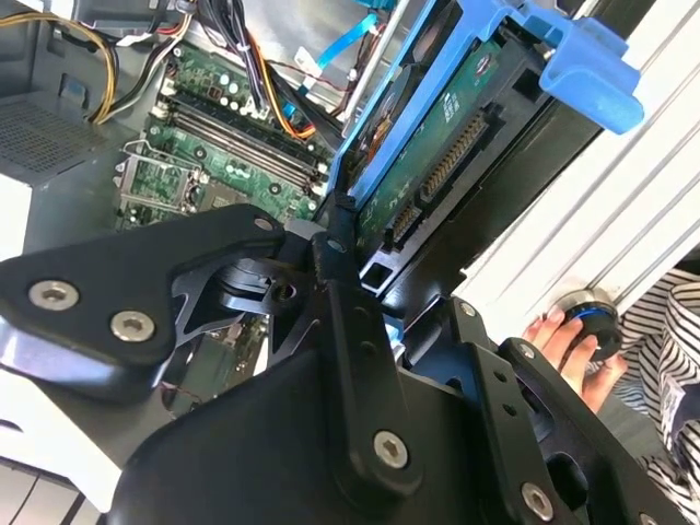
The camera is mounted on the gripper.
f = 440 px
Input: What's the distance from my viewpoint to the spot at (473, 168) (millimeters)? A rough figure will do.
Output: 109mm
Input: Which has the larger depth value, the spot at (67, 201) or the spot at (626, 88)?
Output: the spot at (67, 201)
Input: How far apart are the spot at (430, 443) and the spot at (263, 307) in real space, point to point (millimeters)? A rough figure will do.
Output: 53mm
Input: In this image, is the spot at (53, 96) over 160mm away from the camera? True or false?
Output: true
